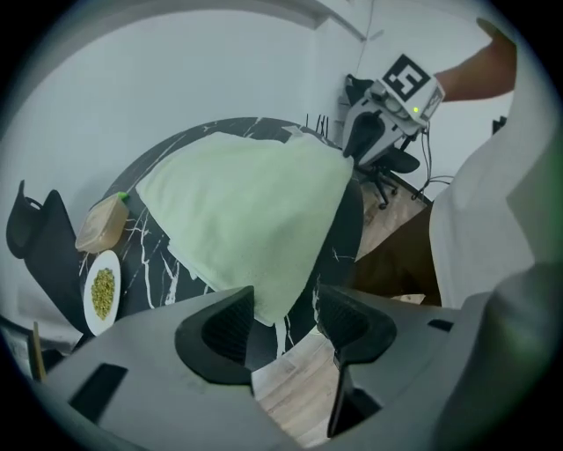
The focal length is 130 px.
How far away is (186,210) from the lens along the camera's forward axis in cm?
18.7

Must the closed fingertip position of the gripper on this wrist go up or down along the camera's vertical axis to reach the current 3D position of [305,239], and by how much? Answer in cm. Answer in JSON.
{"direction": "up", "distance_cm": 3.4}

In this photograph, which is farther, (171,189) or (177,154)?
(177,154)

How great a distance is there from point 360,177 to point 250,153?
1388 mm

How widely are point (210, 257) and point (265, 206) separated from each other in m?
0.10

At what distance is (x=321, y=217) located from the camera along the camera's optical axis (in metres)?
0.19

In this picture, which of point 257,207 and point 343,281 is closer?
point 343,281

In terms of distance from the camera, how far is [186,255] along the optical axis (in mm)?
150

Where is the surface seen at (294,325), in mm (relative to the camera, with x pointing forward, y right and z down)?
(118, 11, 105)

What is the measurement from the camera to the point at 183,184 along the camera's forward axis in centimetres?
22.2

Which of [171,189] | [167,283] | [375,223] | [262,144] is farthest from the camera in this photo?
[375,223]

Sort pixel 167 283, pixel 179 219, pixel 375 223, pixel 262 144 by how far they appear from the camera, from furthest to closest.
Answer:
pixel 375 223, pixel 262 144, pixel 179 219, pixel 167 283

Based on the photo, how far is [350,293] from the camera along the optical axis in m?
0.07

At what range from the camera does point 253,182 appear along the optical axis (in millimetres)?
216

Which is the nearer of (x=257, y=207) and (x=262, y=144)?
(x=257, y=207)

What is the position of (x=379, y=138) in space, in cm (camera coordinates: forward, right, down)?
(16.6, 15.6, -13.9)

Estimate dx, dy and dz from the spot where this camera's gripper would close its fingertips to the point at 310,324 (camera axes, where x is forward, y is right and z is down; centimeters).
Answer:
(0.8, 2.0, 5.2)

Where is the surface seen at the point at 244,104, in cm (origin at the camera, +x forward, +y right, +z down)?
(60.7, -23.1, -70.4)

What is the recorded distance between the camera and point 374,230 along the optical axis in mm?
1017

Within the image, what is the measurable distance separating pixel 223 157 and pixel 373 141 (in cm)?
29.9

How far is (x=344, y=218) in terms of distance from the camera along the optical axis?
190 mm

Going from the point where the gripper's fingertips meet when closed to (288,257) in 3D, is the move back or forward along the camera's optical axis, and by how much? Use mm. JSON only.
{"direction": "forward", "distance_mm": 46}

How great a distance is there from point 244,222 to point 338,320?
0.499ft

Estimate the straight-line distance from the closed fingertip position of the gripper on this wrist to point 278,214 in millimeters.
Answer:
100

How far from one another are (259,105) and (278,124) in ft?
1.63

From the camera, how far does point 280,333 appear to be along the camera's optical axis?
113 millimetres

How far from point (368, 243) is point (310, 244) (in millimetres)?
1036
